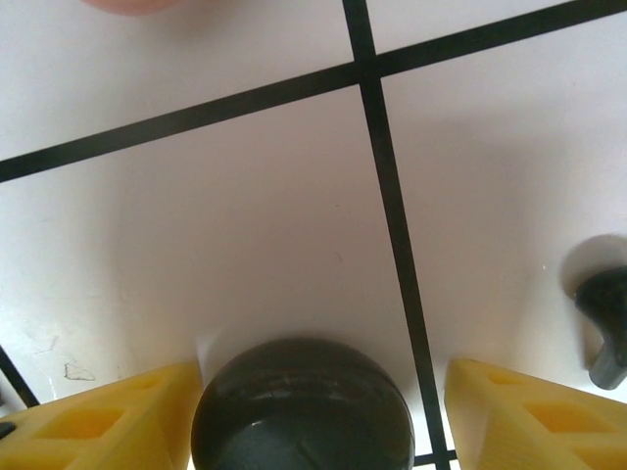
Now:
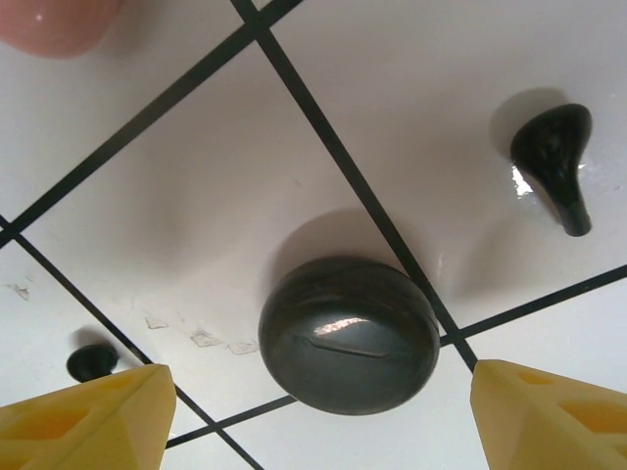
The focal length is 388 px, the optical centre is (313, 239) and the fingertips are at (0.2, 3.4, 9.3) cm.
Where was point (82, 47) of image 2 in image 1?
[142, 8]
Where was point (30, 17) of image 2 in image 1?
out of view
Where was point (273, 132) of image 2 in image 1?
[335, 196]
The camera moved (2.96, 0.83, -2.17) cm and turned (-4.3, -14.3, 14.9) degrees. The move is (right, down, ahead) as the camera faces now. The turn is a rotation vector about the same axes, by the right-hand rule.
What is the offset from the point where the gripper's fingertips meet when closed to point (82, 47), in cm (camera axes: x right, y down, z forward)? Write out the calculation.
Same point in image 1: (142, 8)
Lens distortion: small
Corrected for the turn = (142, 8) rotated by (4.3, 14.3, -14.9) degrees = (190, 29)
Disparity in x = 190 − 82 = 108 px
Pixels from centre = 190 − 313 = -123 px
Depth = (focal length × move right − pixels from centre × move ahead) ÷ disparity = (388 × 2.96 − (-123) × (-2.17)) ÷ 108 = (1148.48 − 266.91) ÷ 108 = 881.57 ÷ 108 = 8.2 cm
Right of the camera = (x − centre x) × depth ÷ focal length = (82 − 313) × 8.2 ÷ 388 = -4.9 cm
Down from the camera = (y − centre y) × depth ÷ focal length = (47 − 239) × 8.2 ÷ 388 = -4.1 cm
Offset = (right, down, depth) − fingertips = (-4.9, -4.1, 8.2) − (0.2, 3.4, 9.3) = (-5.1, -7.5, -1.1) cm
If I closed now, would that point be between the fingertips? no
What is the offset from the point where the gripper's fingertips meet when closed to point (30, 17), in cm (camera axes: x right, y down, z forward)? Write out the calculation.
Same point in image 1: out of view, so can't triangulate
Depth by eye ≈ 7.3 cm
Right of the camera = (x − centre x) × depth ÷ focal length = (30 − 313) × 7.3 ÷ 388 = -5.3 cm
Down from the camera = (y − centre y) × depth ÷ focal length = (17 − 239) × 7.3 ÷ 388 = -4.2 cm
Offset = (right, down, depth) − fingertips = (-5.3, -4.2, 7.3) − (0.2, 3.4, 9.3) = (-5.5, -7.6, -2.0) cm
If I closed now, would that point be between the fingertips? no
